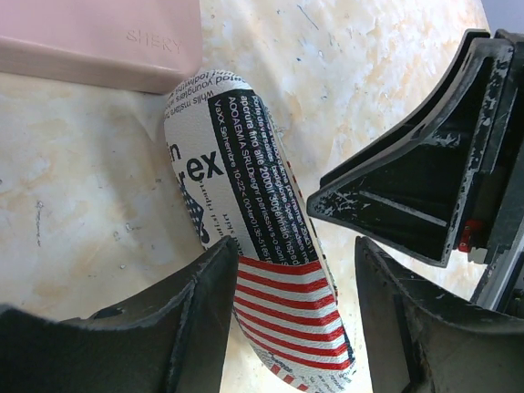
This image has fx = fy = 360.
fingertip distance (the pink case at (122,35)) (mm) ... 119
